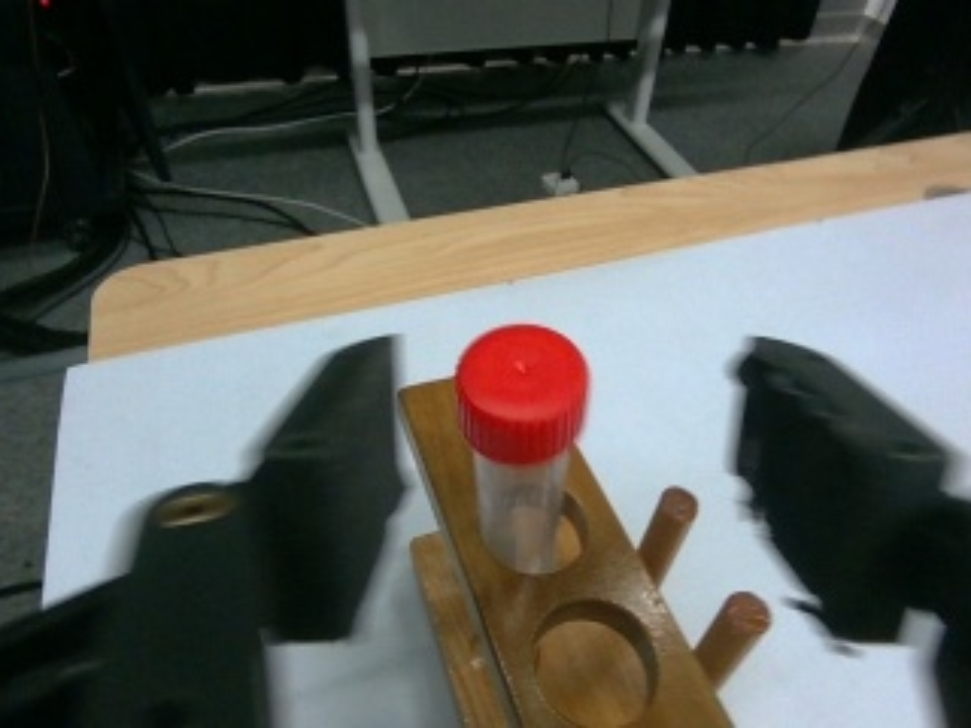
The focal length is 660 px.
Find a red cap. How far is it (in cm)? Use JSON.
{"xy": [520, 371], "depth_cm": 10.2}
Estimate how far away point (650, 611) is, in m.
0.13
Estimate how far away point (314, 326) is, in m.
0.30
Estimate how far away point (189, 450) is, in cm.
24.7
